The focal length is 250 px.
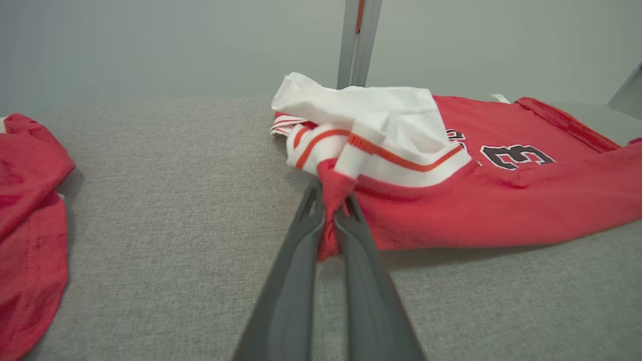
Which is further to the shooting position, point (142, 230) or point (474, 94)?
point (474, 94)

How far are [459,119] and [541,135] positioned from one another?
103mm

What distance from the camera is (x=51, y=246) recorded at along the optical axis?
13.8 centimetres

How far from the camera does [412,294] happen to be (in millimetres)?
143

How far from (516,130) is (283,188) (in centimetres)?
30.3

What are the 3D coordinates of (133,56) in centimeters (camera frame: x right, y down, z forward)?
(-42.7, -26.5, 53.9)

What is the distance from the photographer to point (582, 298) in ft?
0.479

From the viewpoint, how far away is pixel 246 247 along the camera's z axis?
0.158 metres

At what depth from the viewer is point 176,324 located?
0.406 feet

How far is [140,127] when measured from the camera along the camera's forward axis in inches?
10.25

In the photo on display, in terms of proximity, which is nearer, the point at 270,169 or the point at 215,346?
the point at 215,346

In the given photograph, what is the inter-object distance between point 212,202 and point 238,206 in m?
0.021

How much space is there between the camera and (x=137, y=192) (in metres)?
0.187

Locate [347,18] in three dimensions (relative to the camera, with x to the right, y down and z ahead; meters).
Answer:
(0.061, -0.356, 0.558)

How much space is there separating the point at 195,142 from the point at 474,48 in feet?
2.386

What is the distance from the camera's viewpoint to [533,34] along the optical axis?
2.056 ft

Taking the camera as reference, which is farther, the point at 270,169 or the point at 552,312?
the point at 270,169

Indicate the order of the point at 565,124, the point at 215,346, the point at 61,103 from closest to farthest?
the point at 215,346
the point at 565,124
the point at 61,103

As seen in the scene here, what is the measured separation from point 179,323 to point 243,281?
3.7 cm

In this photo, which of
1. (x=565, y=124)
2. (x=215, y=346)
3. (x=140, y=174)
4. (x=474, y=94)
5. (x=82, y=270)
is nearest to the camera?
(x=215, y=346)

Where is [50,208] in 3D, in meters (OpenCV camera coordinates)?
(-0.179, 0.024, 0.152)

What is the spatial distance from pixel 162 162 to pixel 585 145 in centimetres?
47.3

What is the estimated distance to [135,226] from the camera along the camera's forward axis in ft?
0.537
